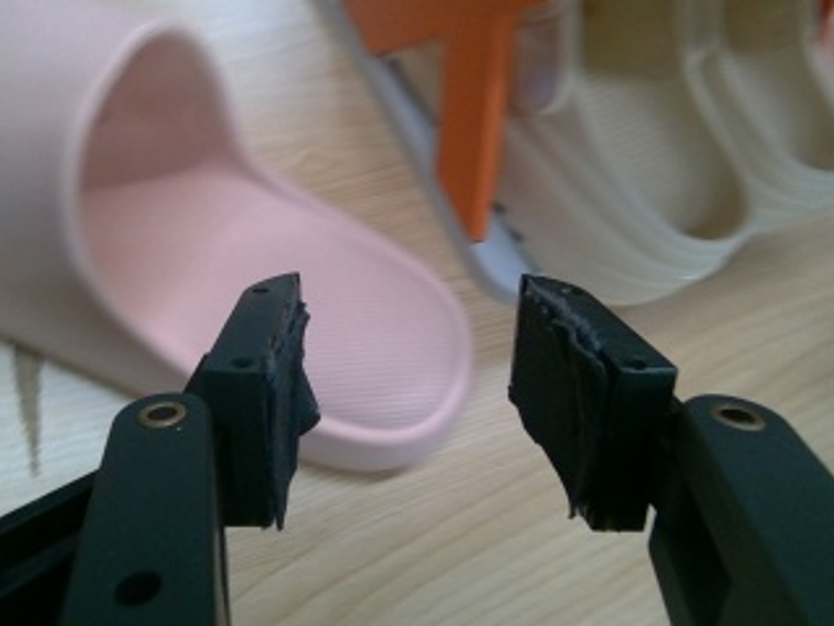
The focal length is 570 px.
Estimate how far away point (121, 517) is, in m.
0.056
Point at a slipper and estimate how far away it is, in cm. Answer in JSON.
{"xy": [29, 170], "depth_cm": 14.5}
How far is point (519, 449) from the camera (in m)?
0.230
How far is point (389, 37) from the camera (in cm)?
25.6
